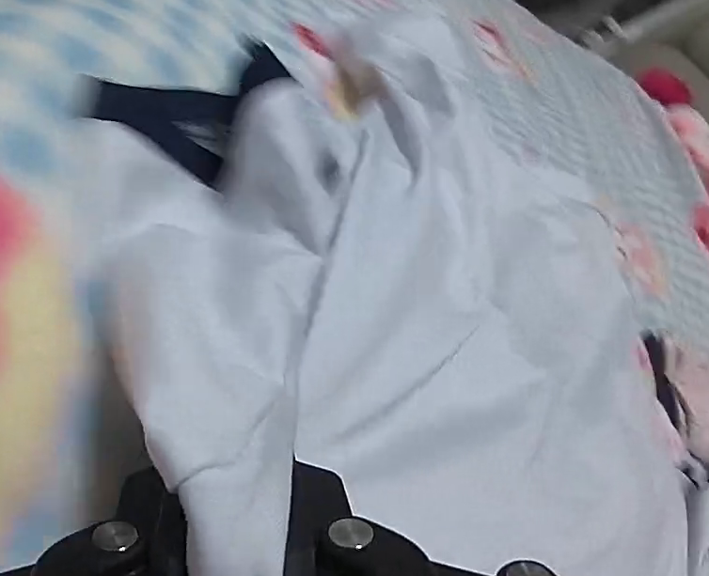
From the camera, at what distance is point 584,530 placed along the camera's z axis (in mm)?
242

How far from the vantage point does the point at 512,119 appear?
0.603m

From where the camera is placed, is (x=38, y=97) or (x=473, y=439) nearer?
(x=38, y=97)

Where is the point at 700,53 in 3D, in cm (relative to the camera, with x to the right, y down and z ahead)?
(96.5, -59.5, 126.8)

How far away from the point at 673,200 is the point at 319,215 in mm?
881

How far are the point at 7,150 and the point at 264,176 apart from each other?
85 millimetres

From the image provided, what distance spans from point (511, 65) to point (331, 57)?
0.553 metres

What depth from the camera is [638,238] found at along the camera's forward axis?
2.344 ft

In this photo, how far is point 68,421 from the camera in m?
0.098

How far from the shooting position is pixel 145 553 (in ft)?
0.229

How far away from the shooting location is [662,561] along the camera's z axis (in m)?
0.289

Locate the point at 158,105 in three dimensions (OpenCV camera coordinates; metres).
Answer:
(-0.062, -0.059, 0.173)

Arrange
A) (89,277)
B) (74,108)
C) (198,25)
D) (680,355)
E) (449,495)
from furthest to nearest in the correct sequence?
(680,355) → (198,25) → (449,495) → (74,108) → (89,277)

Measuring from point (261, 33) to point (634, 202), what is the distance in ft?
2.208

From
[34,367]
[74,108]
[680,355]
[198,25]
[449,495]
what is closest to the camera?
[34,367]

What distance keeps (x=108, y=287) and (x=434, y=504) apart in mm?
124

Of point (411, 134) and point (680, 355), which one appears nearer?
point (411, 134)

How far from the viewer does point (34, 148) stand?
0.403 feet

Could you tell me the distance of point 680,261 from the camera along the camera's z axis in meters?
0.745

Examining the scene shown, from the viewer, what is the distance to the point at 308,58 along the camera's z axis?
0.298 metres

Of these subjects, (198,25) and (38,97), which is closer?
(38,97)

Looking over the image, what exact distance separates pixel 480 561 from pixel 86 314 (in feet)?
0.496

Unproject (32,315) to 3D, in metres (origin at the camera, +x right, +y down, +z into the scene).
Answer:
(-0.062, 0.006, 0.100)
